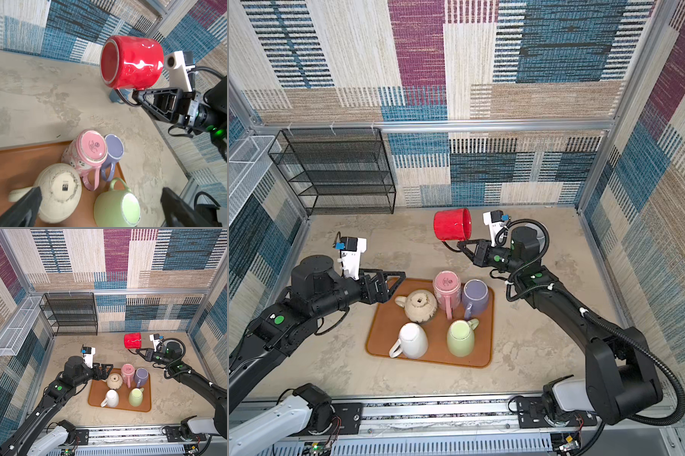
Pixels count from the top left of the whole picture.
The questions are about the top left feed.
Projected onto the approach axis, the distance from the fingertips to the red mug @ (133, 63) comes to fourteen centimetres.
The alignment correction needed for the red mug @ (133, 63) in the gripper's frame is five centimetres right and six centimetres up.
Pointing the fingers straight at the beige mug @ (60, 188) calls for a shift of eight centimetres left and fifteen centimetres down.
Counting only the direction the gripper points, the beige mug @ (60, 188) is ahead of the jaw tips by nine centimetres.
